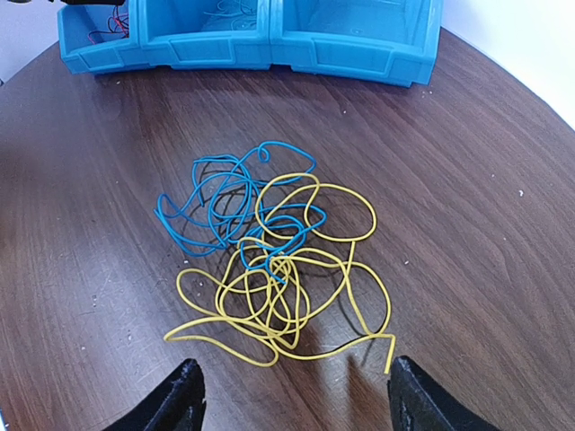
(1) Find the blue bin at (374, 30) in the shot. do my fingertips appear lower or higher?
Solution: Lower
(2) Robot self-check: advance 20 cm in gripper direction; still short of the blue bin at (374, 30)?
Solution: Yes
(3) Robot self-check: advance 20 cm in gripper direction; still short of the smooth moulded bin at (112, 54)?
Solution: Yes
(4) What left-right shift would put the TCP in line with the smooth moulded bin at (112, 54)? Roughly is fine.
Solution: Left 22 cm
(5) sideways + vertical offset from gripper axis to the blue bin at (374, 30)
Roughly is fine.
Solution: Right 10 cm, then up 17 cm
